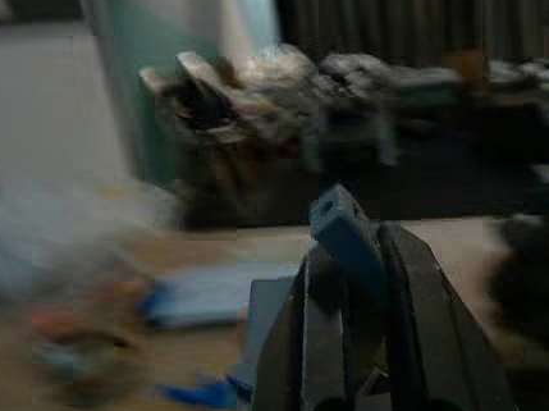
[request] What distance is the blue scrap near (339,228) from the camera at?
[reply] 85 mm
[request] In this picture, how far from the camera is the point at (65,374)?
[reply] 367 mm
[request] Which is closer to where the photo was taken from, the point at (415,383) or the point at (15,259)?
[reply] the point at (415,383)
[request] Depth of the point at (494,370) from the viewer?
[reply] 70 mm
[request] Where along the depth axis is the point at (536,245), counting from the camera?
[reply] 284 mm
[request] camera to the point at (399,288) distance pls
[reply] 81 mm
